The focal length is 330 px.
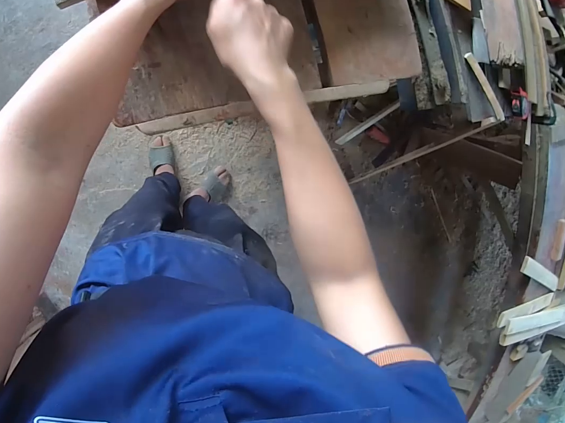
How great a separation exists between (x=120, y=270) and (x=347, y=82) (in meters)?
0.39

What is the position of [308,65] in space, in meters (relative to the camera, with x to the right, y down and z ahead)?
(0.042, -0.191, 0.408)

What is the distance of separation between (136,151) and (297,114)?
1.01 metres

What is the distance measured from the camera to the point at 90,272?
0.34m

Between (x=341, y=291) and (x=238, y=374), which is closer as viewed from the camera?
(x=238, y=374)

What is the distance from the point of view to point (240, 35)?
0.888ft

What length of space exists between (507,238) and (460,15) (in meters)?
1.19

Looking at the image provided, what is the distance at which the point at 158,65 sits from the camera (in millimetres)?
354

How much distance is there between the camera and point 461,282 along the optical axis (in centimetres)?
185.8

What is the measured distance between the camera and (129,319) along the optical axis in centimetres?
18.2

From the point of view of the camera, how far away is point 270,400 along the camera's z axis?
159mm

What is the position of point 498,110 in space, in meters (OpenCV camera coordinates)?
(0.476, -0.195, 0.564)

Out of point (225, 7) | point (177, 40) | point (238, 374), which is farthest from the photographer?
point (177, 40)

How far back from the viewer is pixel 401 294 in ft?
5.60

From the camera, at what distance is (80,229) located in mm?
1117

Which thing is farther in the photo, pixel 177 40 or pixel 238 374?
pixel 177 40

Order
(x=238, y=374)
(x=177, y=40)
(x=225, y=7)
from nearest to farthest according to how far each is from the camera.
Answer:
(x=238, y=374)
(x=225, y=7)
(x=177, y=40)

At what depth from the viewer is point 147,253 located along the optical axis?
1.176 feet

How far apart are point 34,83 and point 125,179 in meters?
1.08

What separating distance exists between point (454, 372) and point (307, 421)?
9.822ft

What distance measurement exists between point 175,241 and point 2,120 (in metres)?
0.27

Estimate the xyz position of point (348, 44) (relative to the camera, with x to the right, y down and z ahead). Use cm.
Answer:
(10.3, -22.8, 41.3)
